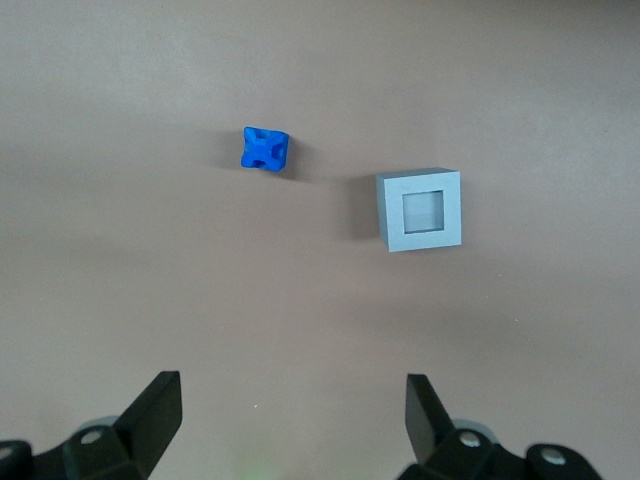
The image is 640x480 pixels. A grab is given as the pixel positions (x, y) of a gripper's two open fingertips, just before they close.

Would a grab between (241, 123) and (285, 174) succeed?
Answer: Yes

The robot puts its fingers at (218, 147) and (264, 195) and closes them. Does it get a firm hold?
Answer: No

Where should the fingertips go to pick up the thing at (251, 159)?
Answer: [[238, 145], [293, 153]]

